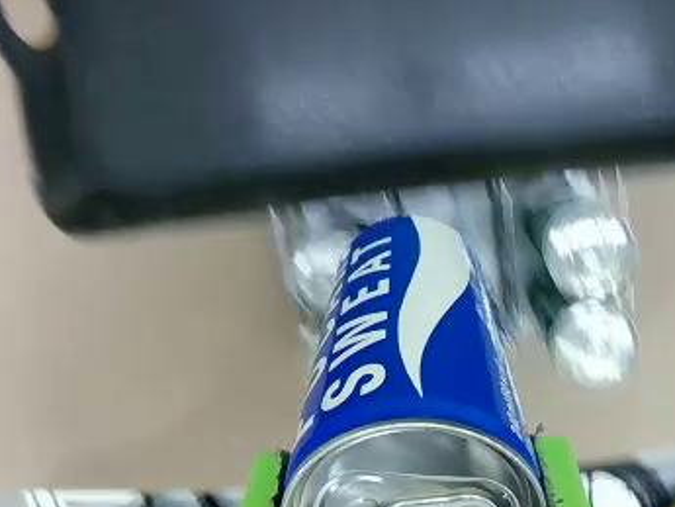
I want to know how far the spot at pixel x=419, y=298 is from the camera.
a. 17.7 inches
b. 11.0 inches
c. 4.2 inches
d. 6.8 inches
d.
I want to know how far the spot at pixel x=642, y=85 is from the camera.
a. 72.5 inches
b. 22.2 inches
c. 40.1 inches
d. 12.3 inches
d.
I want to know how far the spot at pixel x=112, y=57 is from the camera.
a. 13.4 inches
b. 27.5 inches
a.
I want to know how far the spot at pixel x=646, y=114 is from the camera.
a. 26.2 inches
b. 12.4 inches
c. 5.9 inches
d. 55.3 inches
b.
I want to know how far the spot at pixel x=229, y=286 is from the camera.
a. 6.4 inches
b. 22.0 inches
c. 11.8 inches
b.
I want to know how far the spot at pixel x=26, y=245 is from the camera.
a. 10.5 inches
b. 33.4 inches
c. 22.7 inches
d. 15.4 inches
c.
